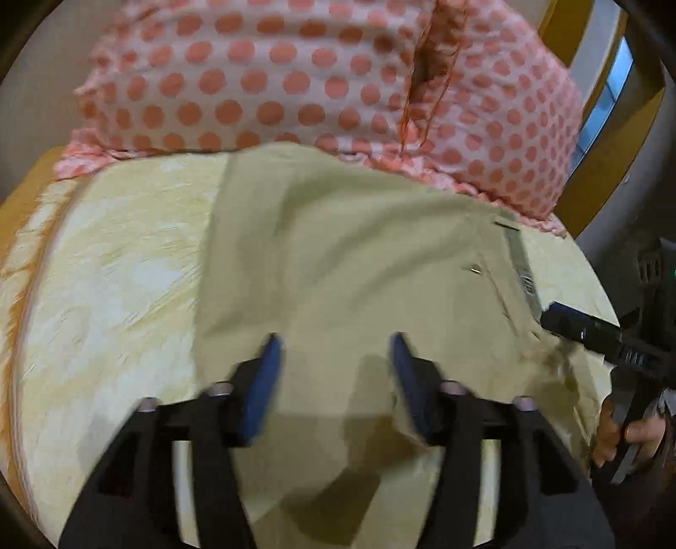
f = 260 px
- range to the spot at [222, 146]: 23.9 centimeters
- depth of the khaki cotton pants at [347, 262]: 16.7 centimeters
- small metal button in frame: YES
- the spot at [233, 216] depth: 16.4 centimeters
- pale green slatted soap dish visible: NO
